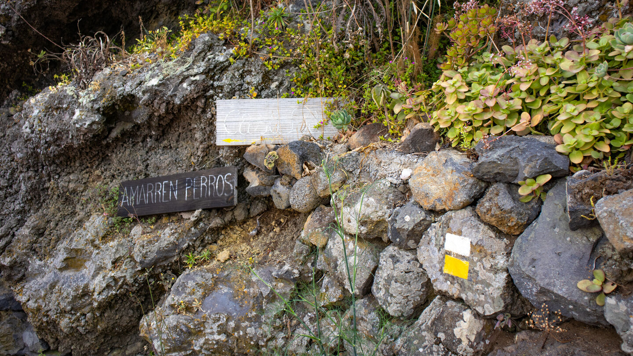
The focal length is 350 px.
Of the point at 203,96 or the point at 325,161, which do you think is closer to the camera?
the point at 325,161

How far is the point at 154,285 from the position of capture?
292 cm

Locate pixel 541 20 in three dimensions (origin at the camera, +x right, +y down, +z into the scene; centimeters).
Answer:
(125, -88, 196)

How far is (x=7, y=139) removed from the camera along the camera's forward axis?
12.4 feet

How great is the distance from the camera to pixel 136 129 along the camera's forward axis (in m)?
3.42

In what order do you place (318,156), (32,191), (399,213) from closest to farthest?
(399,213), (318,156), (32,191)

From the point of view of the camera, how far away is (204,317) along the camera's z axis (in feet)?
8.20

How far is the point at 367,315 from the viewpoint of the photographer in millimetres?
2025

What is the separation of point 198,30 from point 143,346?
2883 millimetres

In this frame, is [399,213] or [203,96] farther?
[203,96]

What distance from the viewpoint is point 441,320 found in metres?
1.74

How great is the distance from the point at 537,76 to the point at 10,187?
4807mm

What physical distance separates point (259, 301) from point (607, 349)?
1851 millimetres

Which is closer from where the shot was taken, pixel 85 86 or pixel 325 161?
pixel 325 161

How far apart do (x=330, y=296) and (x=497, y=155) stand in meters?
1.25

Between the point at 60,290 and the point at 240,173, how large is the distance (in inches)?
74.1

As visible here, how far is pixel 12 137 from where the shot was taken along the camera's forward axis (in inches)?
148

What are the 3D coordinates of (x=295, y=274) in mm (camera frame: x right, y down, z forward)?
(-143, 643, 2357)

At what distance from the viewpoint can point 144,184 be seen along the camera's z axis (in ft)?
10.3

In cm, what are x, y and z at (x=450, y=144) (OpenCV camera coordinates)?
(77, -19, 203)

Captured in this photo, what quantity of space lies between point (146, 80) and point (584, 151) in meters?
3.23

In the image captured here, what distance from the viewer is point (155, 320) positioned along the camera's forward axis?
2.70m

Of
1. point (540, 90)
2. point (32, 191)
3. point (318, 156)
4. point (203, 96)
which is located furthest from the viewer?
point (32, 191)
